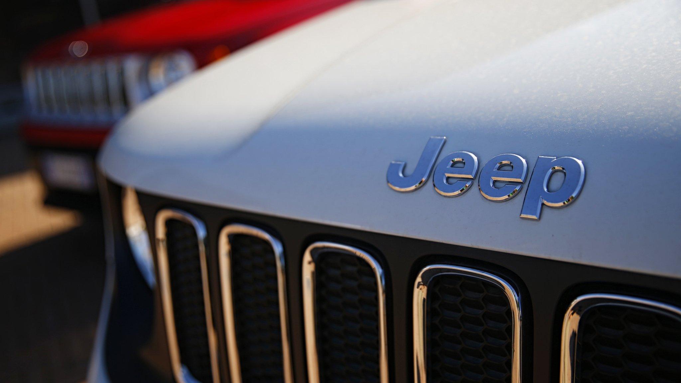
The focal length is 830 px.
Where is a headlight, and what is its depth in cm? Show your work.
Pixel: (137, 235)
Edge pixels: (126, 187), (152, 288)
Apparent size = √((152 - 126)² + (288 - 187)²) = 104 px
Physical size ≈ 13.4 cm
Depth = focal length · physical size / apparent size = 830 · 13.4 / 104 = 106.9 cm
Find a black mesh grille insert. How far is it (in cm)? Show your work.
Pixel: (257, 309)
Edge pixels: (248, 236), (263, 380)
Apparent size = √((263 - 248)² + (380 - 236)²) = 145 px
Physical size ≈ 15.6 cm
Depth = focal length · physical size / apparent size = 830 · 15.6 / 145 = 89.3 cm
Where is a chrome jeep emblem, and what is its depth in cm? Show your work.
Pixel: (491, 175)
Edge pixels: (387, 168), (582, 185)
Apparent size = √((582 - 387)² + (185 - 168)²) = 196 px
Physical size ≈ 17.2 cm
Depth = focal length · physical size / apparent size = 830 · 17.2 / 196 = 72.8 cm
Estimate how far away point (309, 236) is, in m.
0.824
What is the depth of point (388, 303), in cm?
78.8
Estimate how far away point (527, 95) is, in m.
0.777
